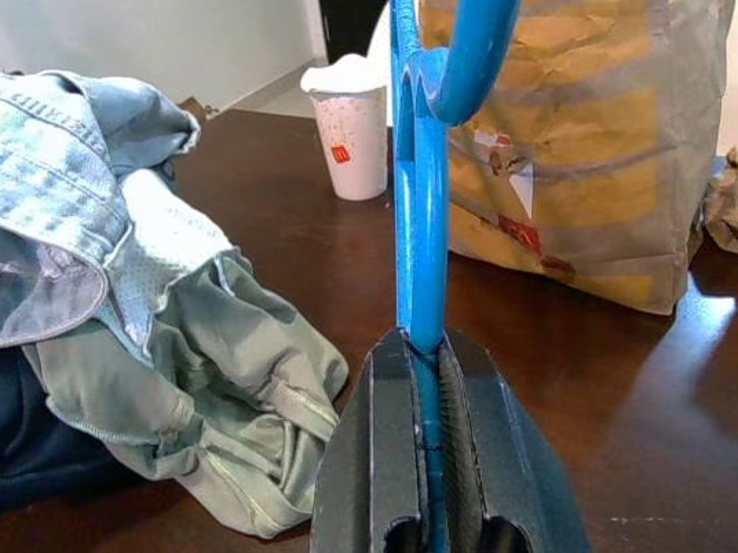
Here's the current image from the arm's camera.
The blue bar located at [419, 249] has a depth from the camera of 10 cm.
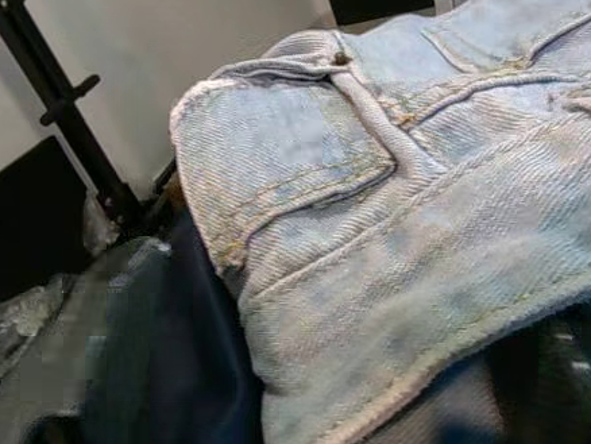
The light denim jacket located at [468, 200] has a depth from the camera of 10 cm.
